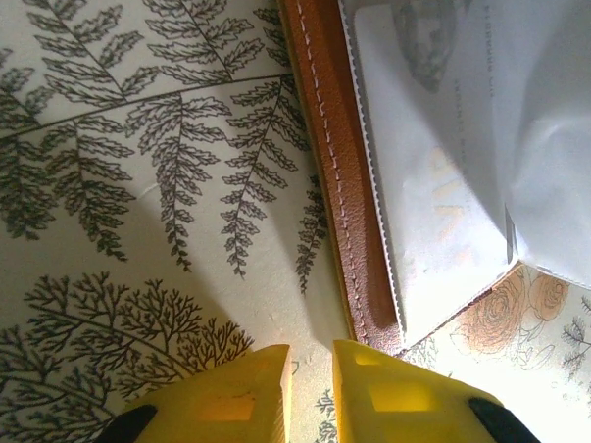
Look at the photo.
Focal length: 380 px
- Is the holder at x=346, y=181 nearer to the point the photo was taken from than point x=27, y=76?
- No.
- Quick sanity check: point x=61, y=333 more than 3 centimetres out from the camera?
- Yes.
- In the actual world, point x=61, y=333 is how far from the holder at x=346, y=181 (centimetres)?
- approx 6.6 centimetres
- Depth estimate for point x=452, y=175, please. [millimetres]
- That's 108 millimetres.
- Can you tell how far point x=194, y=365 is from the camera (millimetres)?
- About 85 millimetres.
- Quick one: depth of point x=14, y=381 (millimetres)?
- That's 69 millimetres.
